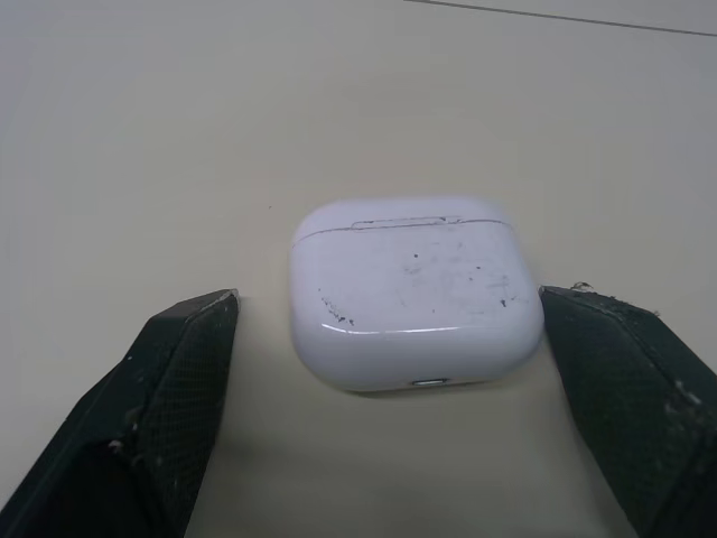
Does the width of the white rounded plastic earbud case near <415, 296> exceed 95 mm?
No.
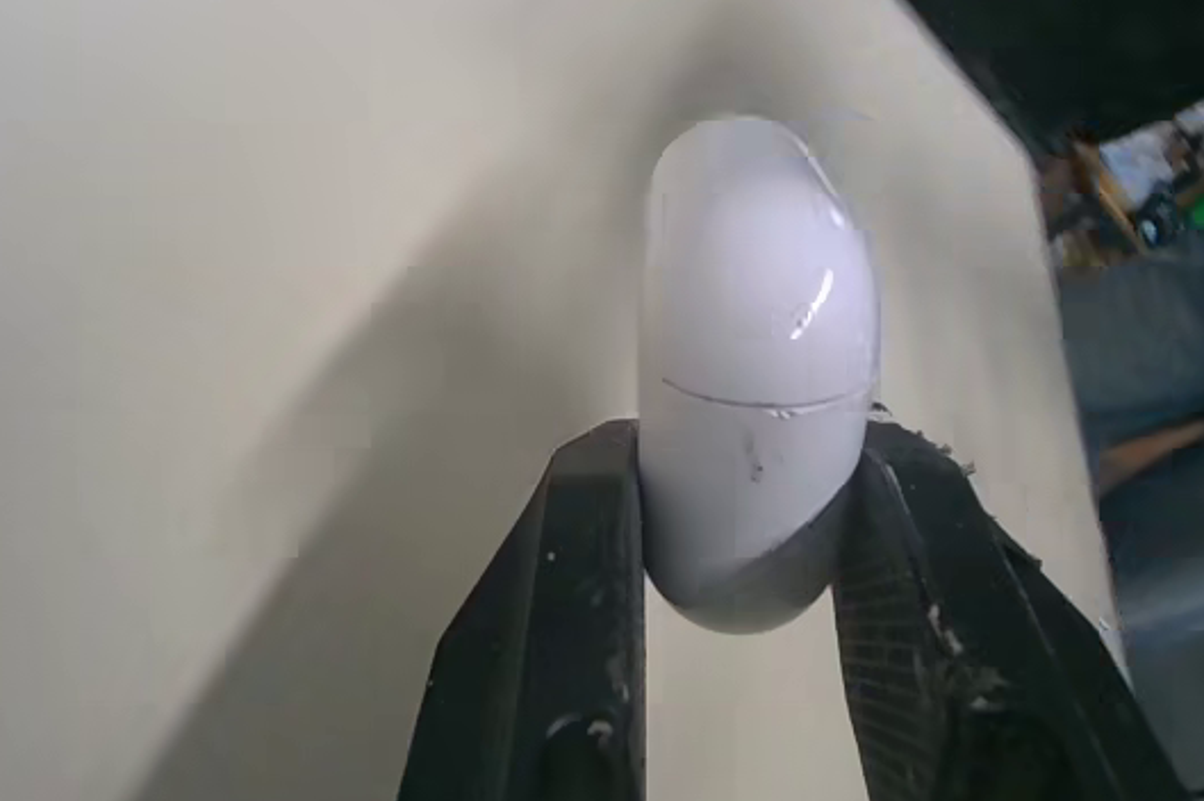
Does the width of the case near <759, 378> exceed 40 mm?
No.
